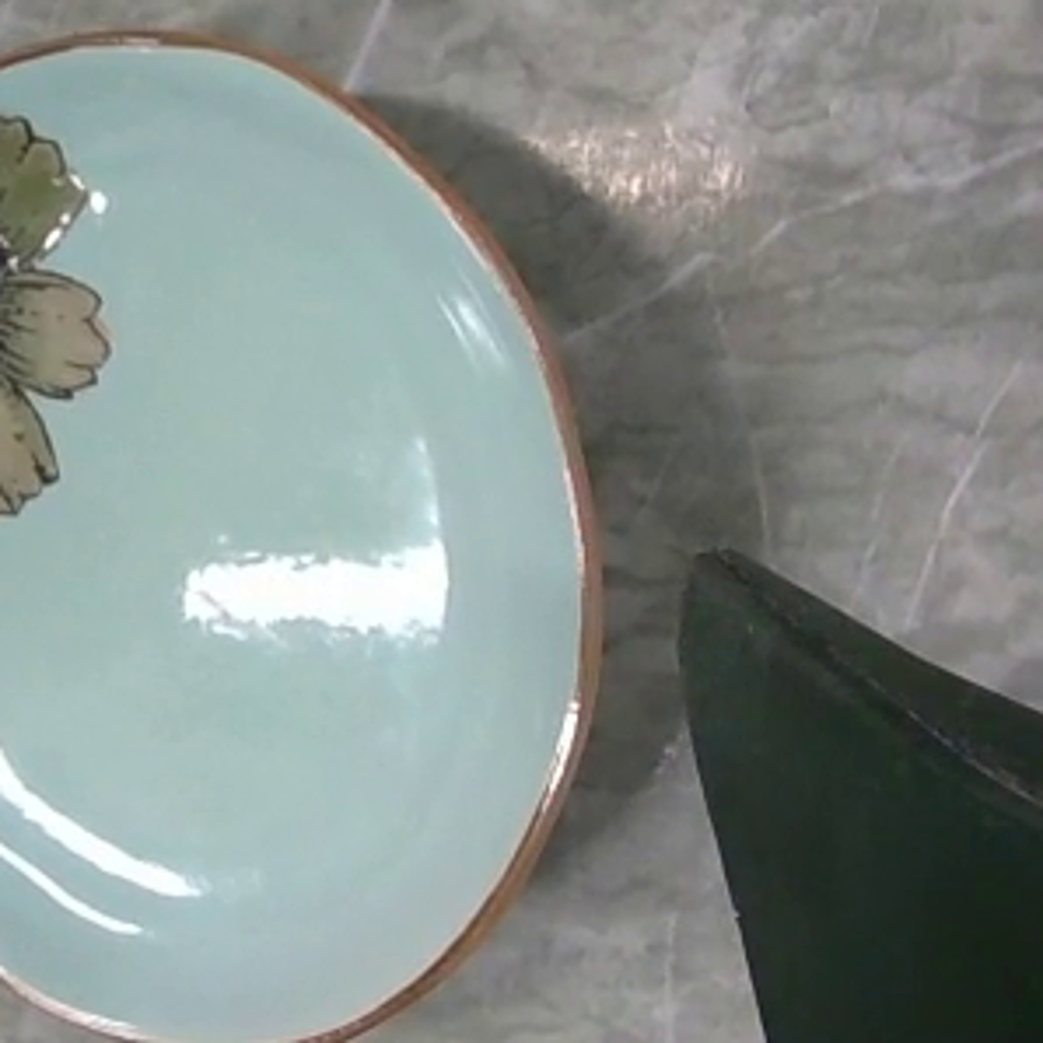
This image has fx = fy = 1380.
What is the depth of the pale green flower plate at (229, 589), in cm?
25.5
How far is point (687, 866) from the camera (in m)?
0.263
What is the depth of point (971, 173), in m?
0.234
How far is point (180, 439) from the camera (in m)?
0.274
